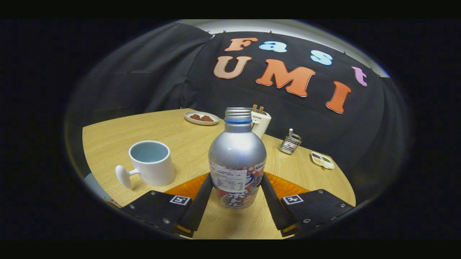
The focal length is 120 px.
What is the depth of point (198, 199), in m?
0.082
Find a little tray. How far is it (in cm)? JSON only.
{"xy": [323, 160], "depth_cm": 46.6}
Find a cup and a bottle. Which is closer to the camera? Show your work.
Cup: at (152, 167), depth: about 13.8 cm
Bottle: at (237, 158), depth: about 10.6 cm
Compare the depths: 10.6 < 13.8
Answer: bottle
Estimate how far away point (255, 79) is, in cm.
74.8
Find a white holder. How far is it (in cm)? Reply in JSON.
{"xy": [261, 122], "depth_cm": 51.5}
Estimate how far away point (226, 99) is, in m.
0.886
